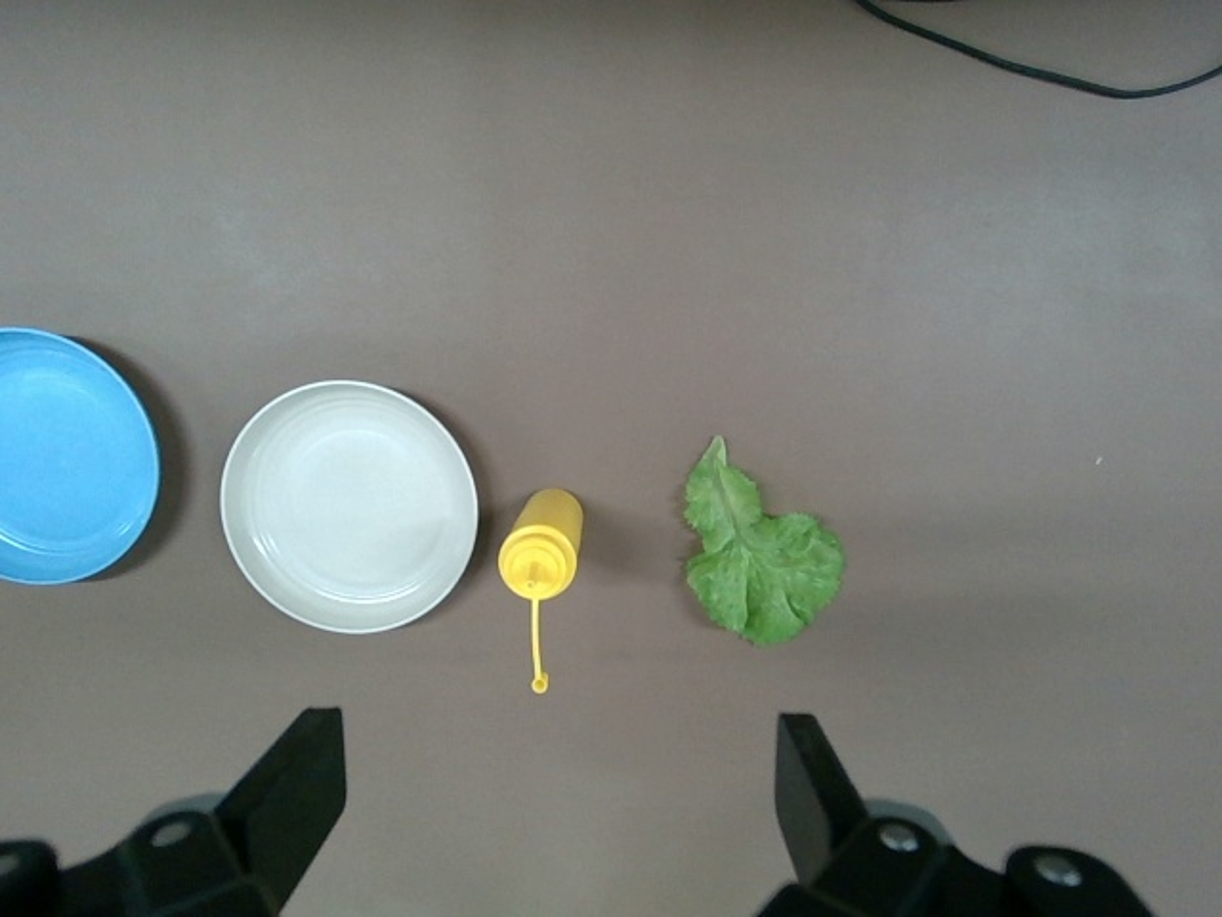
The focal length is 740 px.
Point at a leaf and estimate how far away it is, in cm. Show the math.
Position in the image: (764, 562)
Edge pixels: (683, 501), (817, 614)
Span in pixels = √((817 - 683)² + (614 - 501)²) = 175 px
Physical span ≈ 14.3 cm
Depth = focal length · physical span / span in pixels = 740 · 14.3 / 175 = 60.5 cm
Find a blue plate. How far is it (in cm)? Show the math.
Position in the image: (58, 461)
Edge pixels: (81, 344), (81, 579)
Span in pixels = 579 - 344 = 235 px
Physical span ≈ 18.3 cm
Depth = focal length · physical span / span in pixels = 740 · 18.3 / 235 = 57.6 cm
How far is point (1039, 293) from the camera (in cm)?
56.2
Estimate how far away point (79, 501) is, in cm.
58.3
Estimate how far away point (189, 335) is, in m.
0.570
